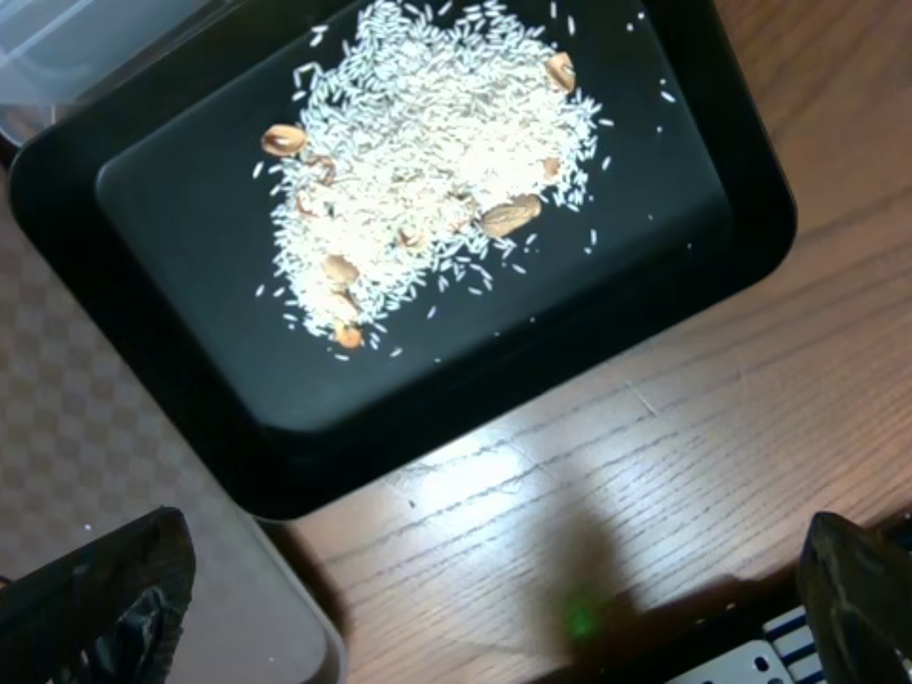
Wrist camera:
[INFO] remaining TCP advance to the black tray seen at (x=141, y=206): 20.3 centimeters
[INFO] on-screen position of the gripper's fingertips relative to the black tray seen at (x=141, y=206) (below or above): Below
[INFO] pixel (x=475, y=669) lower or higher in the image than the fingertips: Lower
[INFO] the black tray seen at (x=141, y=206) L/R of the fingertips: Left
